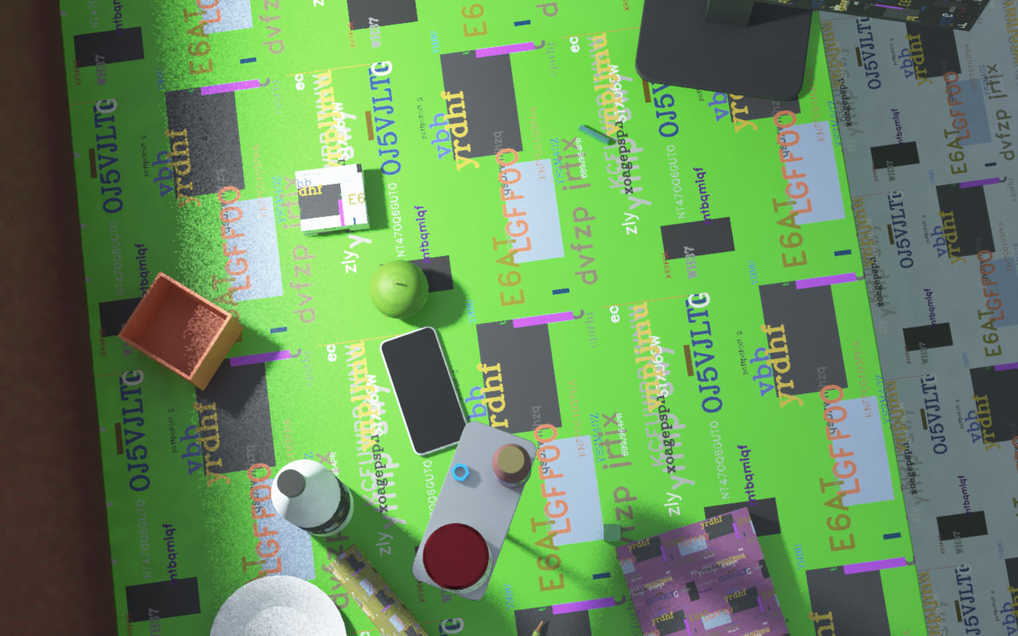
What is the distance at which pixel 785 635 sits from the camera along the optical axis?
7.343ft

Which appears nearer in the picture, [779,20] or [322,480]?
[322,480]

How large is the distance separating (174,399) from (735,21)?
2.861 ft

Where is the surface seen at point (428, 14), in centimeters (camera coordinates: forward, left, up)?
(242.4, 10.7, 40.1)

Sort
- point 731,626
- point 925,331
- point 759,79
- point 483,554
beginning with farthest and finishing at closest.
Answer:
point 925,331 → point 759,79 → point 731,626 → point 483,554

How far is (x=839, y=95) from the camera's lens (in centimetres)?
335.9

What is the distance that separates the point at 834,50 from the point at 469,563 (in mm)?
1676

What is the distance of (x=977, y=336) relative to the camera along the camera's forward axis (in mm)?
3269

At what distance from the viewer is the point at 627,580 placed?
225.5cm

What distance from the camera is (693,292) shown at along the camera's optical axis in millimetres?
2346

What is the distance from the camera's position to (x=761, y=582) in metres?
2.25

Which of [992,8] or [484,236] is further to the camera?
[992,8]

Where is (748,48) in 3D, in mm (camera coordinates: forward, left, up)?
(2395, -313, 352)

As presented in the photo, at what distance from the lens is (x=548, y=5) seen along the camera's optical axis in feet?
7.95

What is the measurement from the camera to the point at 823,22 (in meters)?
3.38

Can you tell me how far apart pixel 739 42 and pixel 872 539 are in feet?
2.18

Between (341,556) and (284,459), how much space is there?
152 millimetres
